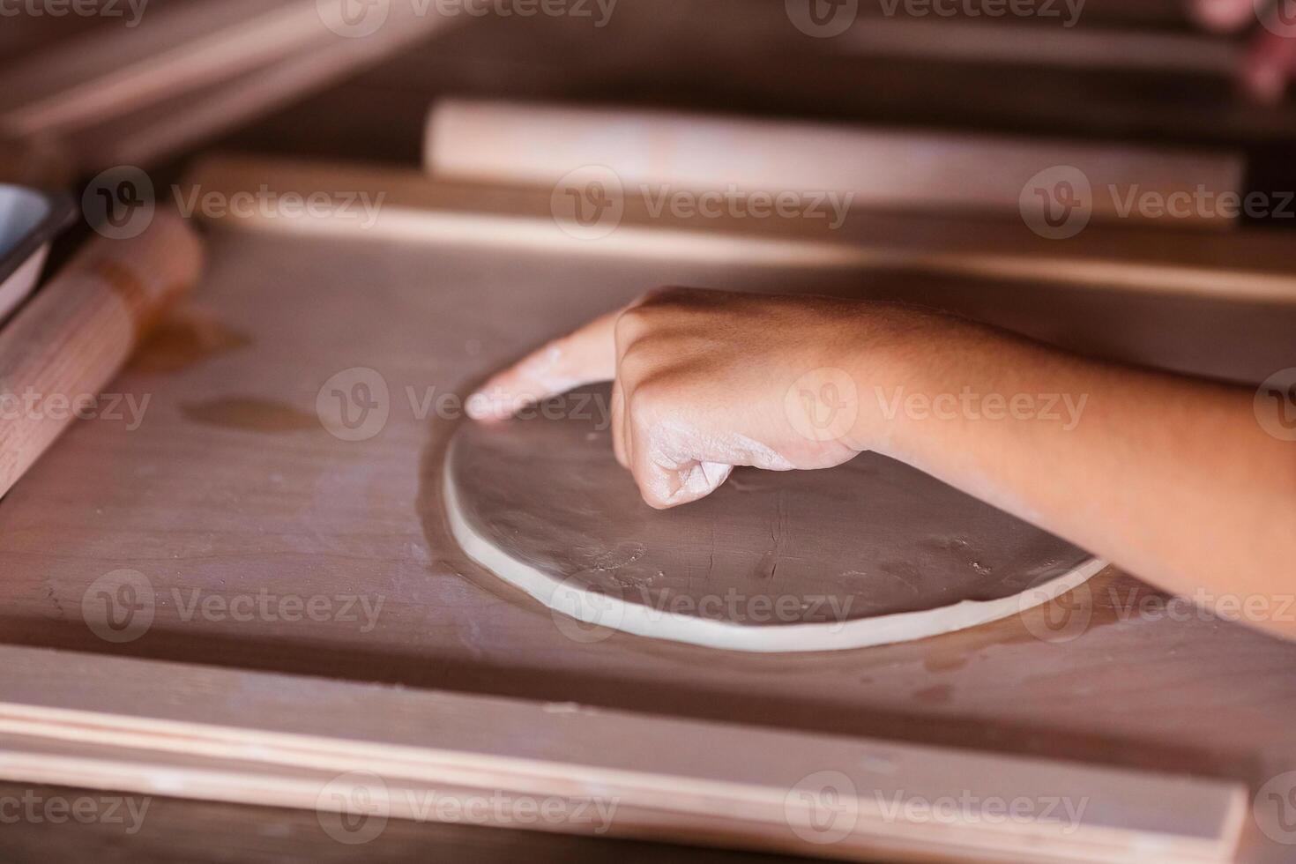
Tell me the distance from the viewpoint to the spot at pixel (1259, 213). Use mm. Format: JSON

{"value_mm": 840}

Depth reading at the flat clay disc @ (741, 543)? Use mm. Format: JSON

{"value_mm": 564}

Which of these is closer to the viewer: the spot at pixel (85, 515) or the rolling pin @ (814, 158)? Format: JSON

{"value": "spot at pixel (85, 515)"}

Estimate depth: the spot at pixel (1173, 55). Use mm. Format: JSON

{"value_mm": 1047}

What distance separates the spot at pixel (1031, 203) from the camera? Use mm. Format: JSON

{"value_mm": 758}

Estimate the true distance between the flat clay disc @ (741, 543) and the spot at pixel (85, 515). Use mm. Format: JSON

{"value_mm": 240}

